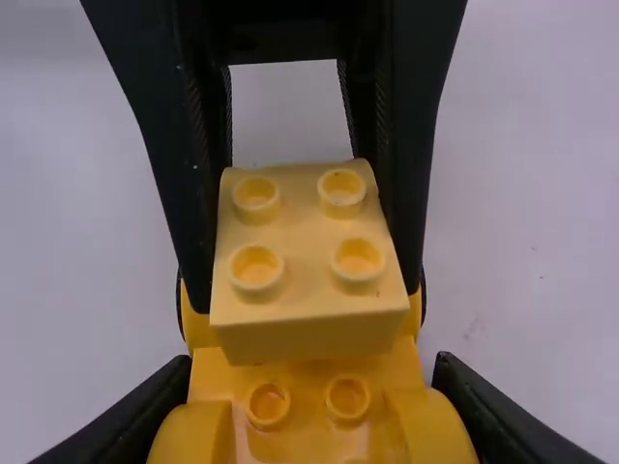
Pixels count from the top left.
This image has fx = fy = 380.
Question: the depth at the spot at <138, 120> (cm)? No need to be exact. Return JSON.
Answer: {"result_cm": 6}

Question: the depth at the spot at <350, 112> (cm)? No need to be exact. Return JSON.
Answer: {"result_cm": 10}

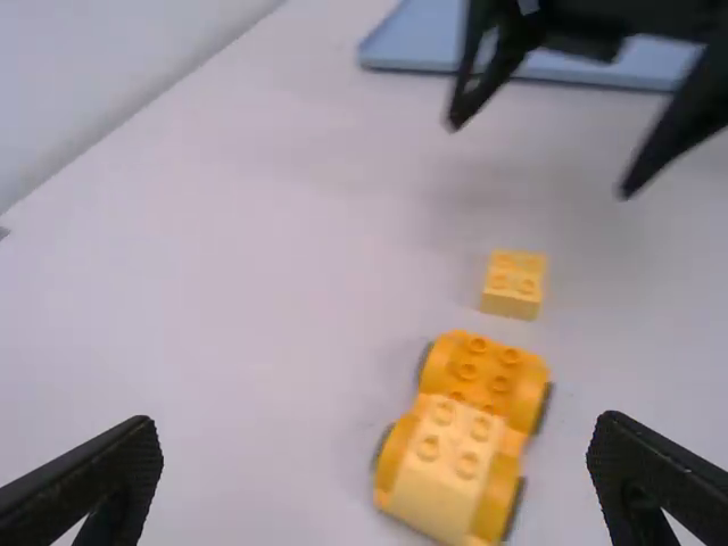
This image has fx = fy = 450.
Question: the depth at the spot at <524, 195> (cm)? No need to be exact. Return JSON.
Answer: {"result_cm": 33}

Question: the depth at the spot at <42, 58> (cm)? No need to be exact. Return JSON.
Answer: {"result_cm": 41}

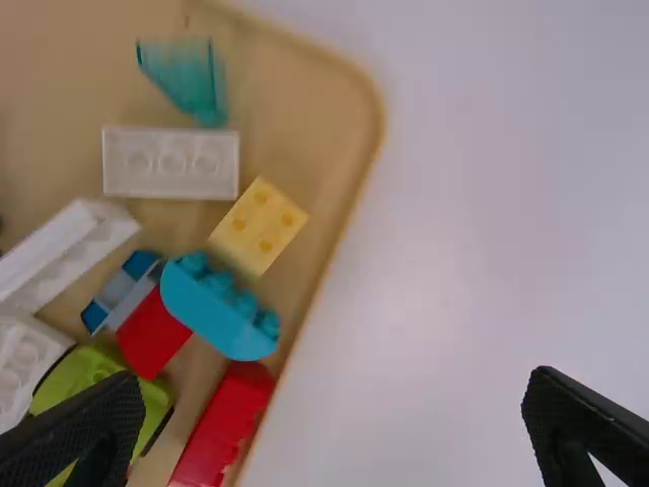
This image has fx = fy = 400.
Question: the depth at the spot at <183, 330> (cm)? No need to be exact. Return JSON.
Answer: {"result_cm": 19}

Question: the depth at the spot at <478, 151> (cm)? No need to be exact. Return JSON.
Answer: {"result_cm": 22}

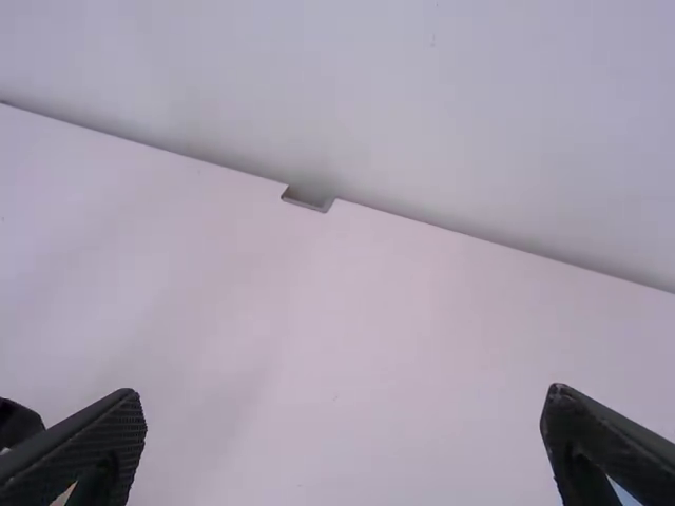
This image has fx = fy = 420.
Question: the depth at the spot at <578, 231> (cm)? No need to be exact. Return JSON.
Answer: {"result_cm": 46}

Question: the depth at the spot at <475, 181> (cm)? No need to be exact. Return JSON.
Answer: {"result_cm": 46}

